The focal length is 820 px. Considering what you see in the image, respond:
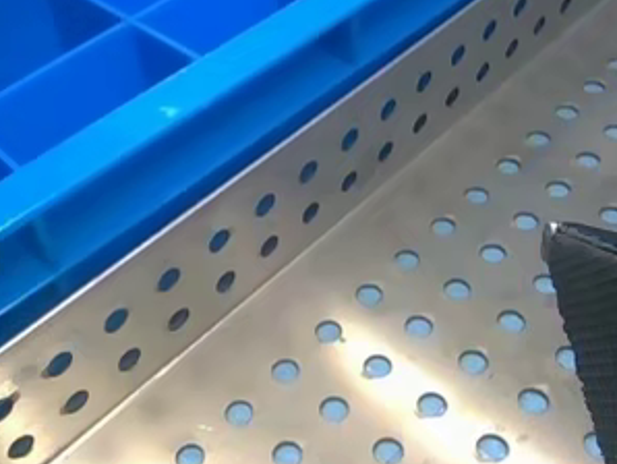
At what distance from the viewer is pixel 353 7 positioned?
0.693 feet

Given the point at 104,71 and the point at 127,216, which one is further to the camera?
the point at 104,71

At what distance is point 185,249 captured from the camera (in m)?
0.189

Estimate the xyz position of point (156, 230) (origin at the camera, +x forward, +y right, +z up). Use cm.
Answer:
(19.5, -3.7, 0.0)

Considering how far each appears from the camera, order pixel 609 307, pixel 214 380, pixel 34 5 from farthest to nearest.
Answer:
pixel 34 5, pixel 214 380, pixel 609 307

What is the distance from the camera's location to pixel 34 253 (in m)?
0.169

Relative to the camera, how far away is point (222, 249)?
201mm

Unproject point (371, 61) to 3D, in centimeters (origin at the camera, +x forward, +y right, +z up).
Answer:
(22.8, 1.7, 4.7)

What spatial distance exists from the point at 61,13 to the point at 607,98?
0.176 m

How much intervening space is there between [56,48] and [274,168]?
112 millimetres

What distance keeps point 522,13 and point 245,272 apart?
0.124 meters

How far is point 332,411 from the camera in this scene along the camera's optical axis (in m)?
0.201

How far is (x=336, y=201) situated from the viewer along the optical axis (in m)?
0.232

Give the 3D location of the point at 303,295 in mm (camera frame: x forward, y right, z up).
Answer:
(223, -2, -17)

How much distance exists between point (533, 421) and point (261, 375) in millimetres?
62

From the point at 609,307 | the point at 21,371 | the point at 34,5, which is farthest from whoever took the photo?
the point at 34,5

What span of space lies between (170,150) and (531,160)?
0.385 ft

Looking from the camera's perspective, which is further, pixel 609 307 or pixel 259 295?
pixel 259 295

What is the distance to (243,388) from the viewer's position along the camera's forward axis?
20.5 cm

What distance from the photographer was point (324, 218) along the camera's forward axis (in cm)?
23.2

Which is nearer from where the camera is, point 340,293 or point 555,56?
point 340,293

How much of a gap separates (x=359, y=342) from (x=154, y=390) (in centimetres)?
5.3

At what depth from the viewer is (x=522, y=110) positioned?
0.268 meters
